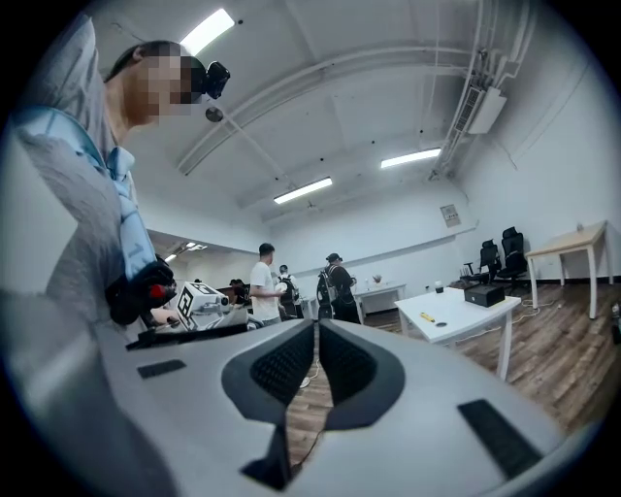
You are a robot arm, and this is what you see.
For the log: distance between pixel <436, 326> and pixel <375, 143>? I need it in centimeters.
311 centimeters

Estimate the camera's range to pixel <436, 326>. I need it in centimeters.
57 centimeters

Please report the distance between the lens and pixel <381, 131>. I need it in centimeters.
213 centimeters

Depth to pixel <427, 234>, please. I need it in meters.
3.08 meters

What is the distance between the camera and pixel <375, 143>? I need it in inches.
94 inches

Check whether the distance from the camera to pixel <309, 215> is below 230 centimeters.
no

